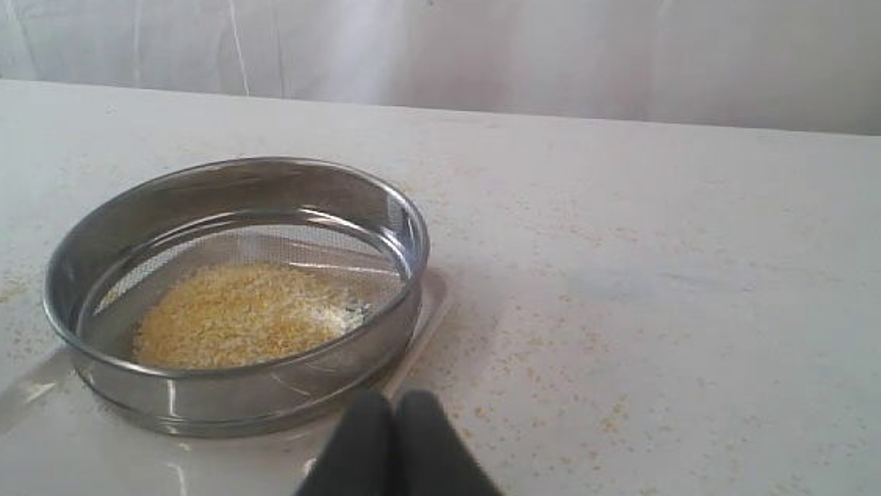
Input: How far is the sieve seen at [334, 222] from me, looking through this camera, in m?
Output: I'd estimate 0.505 m.
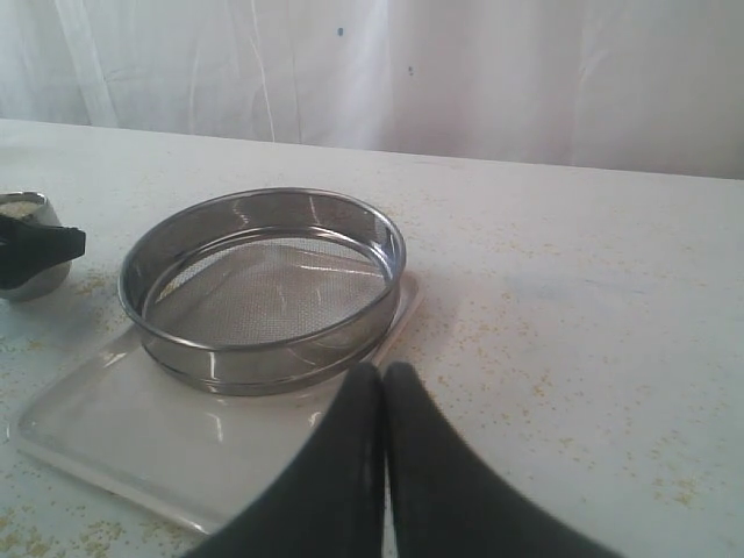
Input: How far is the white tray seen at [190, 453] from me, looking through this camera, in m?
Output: I'd estimate 0.334 m.
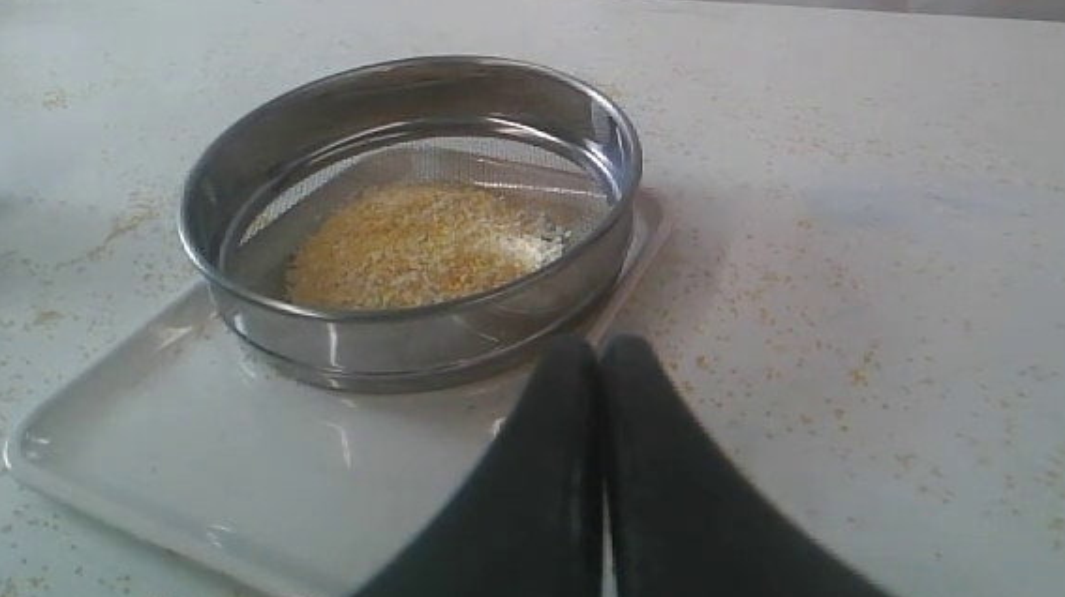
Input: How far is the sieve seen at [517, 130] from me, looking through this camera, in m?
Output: I'd estimate 0.508 m.
